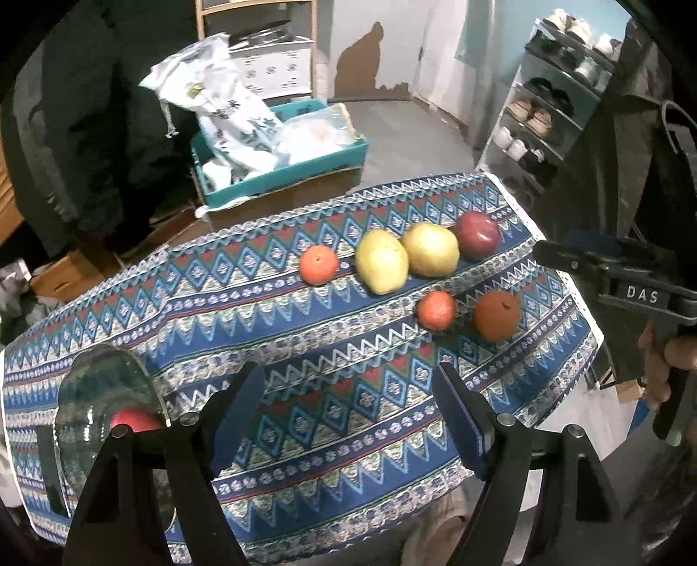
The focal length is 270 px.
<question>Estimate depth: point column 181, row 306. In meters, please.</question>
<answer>0.267 meters</answer>
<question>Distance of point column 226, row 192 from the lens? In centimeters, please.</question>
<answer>41.5 centimeters</answer>
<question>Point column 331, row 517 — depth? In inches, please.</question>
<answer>7.4 inches</answer>
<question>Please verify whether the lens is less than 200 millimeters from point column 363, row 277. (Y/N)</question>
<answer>N</answer>
